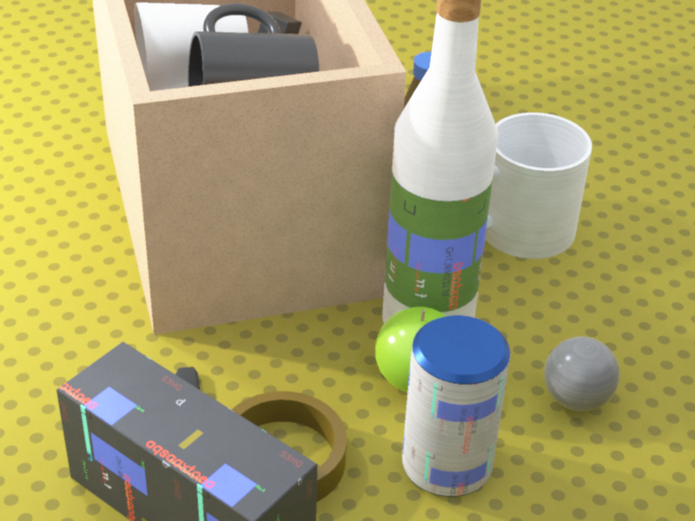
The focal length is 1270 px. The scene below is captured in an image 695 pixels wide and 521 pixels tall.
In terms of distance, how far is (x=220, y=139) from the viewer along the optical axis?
92.2 centimetres

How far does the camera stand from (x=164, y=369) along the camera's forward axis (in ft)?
2.841

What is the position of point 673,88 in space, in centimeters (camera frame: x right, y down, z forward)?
(34.5, -18.2, 134.0)

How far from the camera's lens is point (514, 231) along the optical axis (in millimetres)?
1100

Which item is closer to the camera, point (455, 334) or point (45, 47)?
point (455, 334)

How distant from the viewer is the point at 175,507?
2.706ft

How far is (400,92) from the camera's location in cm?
93.9

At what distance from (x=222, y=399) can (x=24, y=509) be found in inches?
6.68

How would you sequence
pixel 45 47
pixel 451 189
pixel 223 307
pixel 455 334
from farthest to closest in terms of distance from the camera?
pixel 45 47 → pixel 223 307 → pixel 451 189 → pixel 455 334

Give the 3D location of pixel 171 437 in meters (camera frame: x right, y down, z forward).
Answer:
(-0.114, 0.114, 0.819)

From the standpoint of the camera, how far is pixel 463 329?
33.90 inches

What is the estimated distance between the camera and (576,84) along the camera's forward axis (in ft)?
4.395

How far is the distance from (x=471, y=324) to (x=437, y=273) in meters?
0.111

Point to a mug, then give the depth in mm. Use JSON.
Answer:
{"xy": [537, 195], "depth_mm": 1070}

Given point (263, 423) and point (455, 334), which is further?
point (263, 423)

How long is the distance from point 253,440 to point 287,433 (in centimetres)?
13.0

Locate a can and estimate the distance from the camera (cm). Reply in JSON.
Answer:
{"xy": [454, 405], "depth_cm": 84.0}

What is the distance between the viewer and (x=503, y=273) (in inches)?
43.22

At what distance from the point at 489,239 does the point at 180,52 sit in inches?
12.41
